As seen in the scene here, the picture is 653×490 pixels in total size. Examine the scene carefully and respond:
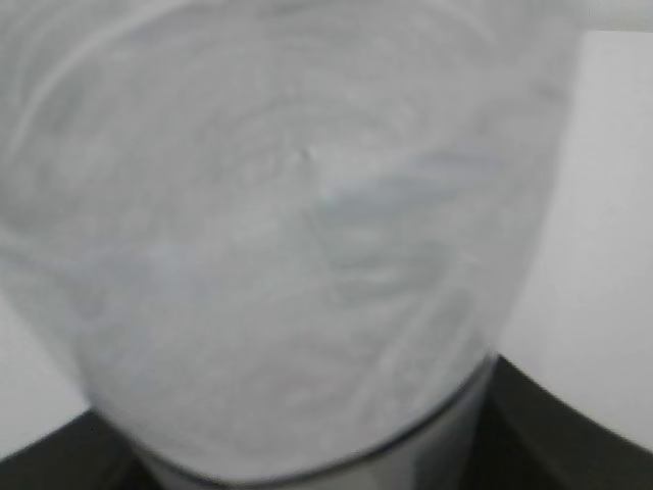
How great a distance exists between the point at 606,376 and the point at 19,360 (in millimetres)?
233

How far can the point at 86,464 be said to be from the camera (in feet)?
0.217

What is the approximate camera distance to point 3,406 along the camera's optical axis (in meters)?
0.205

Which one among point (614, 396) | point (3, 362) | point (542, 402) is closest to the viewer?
point (542, 402)

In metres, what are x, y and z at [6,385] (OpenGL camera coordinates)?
(-0.136, -0.067, -0.213)

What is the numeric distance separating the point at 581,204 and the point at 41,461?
0.219m

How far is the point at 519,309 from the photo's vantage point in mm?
190

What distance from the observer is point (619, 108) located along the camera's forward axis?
0.868ft

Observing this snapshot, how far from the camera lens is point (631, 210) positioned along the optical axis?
214mm

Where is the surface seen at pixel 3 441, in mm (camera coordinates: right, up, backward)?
(-125, -82, -193)

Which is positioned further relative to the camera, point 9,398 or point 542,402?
point 9,398

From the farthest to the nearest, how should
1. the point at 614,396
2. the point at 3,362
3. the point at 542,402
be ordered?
the point at 3,362 → the point at 614,396 → the point at 542,402

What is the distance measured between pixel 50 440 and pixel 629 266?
19.8 cm

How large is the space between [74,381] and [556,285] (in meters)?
0.197

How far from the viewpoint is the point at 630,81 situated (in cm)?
28.1

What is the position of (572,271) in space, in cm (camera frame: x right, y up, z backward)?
(9.6, -1.7, -19.8)

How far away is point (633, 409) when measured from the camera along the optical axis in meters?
0.156

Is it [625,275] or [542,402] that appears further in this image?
[625,275]

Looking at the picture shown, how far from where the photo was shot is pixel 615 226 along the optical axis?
0.209m

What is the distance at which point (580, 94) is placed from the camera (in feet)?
0.921

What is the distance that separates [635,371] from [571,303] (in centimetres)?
3.1

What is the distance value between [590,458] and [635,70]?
28.7 centimetres
